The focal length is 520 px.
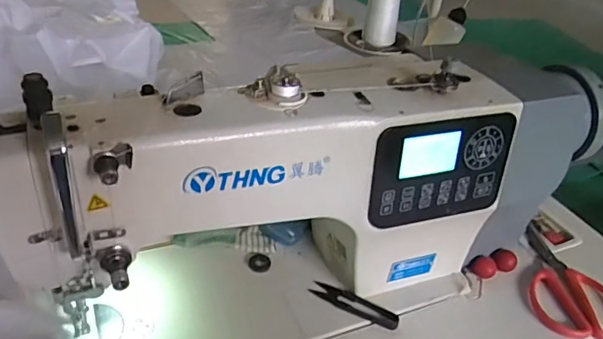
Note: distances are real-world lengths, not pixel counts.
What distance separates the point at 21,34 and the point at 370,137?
0.951 meters

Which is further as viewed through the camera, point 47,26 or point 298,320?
point 47,26

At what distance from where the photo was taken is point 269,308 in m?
0.553

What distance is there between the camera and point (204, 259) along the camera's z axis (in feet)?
1.958

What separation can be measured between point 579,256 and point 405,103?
1.305 feet

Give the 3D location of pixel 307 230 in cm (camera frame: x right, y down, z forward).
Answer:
(0.7, 7.5, 63.0)

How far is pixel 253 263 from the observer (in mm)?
594

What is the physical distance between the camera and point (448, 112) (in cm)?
46.9

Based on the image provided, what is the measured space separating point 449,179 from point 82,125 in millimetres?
330

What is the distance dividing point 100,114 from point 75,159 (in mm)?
49

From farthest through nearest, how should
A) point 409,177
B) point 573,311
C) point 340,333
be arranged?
point 573,311, point 340,333, point 409,177

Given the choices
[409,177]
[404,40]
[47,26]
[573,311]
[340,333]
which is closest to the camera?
[409,177]

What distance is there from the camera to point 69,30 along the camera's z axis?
1182 millimetres

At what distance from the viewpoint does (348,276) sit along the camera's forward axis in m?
0.563

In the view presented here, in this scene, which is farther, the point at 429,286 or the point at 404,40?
the point at 404,40

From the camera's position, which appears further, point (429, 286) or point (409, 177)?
point (429, 286)

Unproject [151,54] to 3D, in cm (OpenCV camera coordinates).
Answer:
(-48.9, -37.4, 168.8)

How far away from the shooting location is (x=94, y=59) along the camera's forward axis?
4.337ft

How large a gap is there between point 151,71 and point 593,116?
1.404m

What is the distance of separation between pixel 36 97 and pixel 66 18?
918mm

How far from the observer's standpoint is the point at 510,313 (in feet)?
1.897

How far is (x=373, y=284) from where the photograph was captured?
1.833 feet

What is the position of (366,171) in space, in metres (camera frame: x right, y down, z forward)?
(0.058, 0.002, 0.462)
